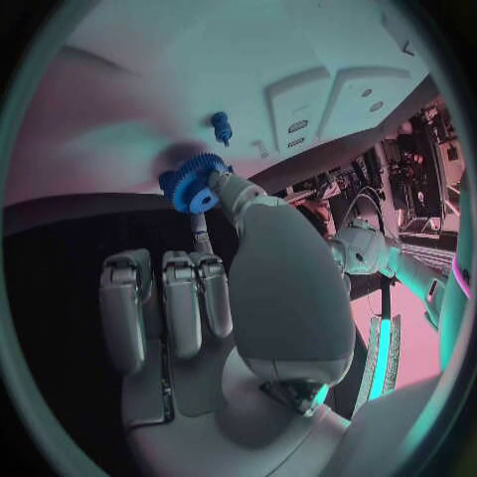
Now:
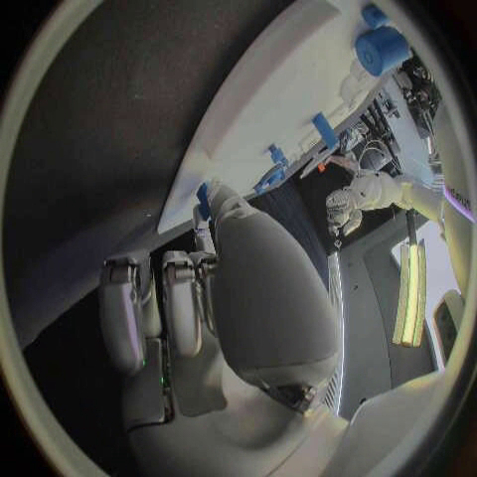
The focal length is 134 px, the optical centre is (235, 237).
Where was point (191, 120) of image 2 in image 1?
out of view
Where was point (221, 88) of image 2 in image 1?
out of view
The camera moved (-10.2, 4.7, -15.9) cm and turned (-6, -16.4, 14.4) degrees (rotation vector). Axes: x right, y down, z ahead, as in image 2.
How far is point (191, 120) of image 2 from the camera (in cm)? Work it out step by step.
In image 1: out of view, so can't triangulate
Depth ≈ 7.1 cm
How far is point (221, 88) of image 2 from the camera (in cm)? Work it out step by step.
In image 1: out of view, so can't triangulate
Depth ≈ 6.0 cm
